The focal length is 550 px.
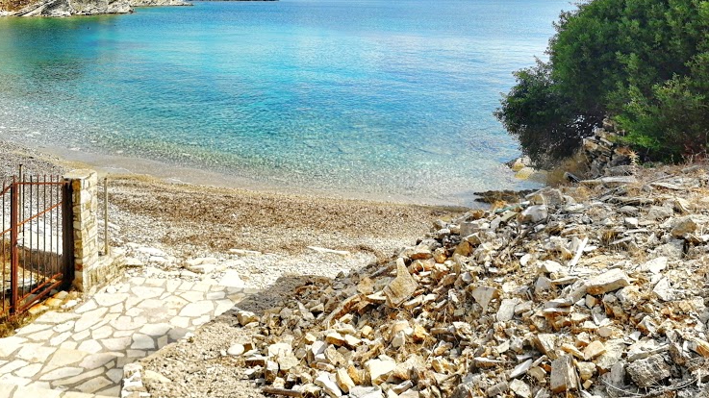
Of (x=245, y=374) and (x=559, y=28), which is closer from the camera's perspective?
(x=245, y=374)

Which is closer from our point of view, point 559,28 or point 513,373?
point 513,373

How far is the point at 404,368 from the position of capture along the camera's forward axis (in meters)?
4.25

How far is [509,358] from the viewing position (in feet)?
13.4

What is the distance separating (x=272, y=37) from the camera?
232ft

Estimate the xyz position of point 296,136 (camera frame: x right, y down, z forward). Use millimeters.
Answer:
(-2706, -2816, 23738)

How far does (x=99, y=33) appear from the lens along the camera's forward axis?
58294mm

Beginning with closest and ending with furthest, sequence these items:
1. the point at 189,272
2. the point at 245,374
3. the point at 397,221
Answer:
the point at 245,374 < the point at 189,272 < the point at 397,221

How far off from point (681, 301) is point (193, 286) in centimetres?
609

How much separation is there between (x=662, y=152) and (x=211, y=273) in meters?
9.13

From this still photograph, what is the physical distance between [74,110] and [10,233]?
790 inches

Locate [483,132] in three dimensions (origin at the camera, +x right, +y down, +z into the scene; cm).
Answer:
(559, -336, 2732)

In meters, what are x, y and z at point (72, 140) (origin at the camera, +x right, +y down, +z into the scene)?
(-11.32, -2.25, 20.07)

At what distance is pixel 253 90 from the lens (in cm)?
3319

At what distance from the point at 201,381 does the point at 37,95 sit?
91.5ft

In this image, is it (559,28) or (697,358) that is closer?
(697,358)

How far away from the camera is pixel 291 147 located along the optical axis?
72.2ft

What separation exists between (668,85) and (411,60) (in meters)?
42.0

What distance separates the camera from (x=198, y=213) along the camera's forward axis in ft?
46.4

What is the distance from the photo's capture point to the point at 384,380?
164 inches

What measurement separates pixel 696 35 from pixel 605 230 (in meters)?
7.58

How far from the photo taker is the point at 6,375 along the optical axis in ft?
17.4

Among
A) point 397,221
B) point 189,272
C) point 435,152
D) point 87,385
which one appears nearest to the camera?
point 87,385
